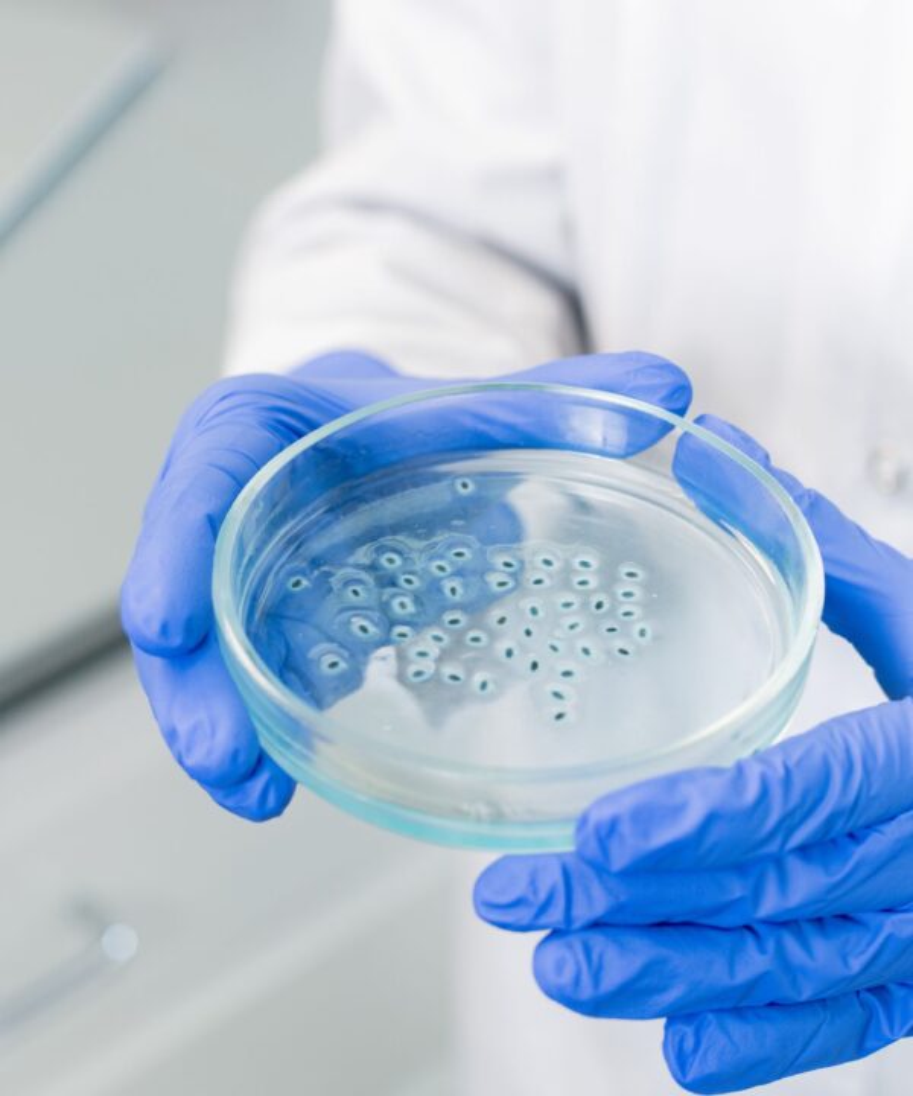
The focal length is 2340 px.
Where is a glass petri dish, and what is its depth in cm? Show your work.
Location: (510, 606)
Edges: (218, 624), (820, 588)
Size in pixels = √((820 - 218)² + (624 - 588)²) = 603 px
Physical size ≈ 10.5 cm
Distance from the camera = focal length × physical size / size in pixels = 2340 × 10.5 / 603 = 40.7 cm
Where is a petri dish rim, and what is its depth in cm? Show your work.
Location: (508, 774)
Edges: (212, 586), (823, 591)
Size in pixels = √((823 - 212)² + (591 - 586)²) = 611 px
Physical size ≈ 10.1 cm
Distance from the camera = focal length × physical size / size in pixels = 2340 × 10.1 / 611 = 38.7 cm
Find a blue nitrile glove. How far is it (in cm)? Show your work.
Location: (204, 507)
Edges: (140, 676), (588, 356)
Size in pixels = √((588 - 140)² + (676 - 356)²) = 551 px
Physical size ≈ 9.9 cm
Distance from the camera = focal length × physical size / size in pixels = 2340 × 9.9 / 551 = 42.0 cm
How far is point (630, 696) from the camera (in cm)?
39.7
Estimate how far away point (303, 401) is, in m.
0.458
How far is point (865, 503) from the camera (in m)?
0.481
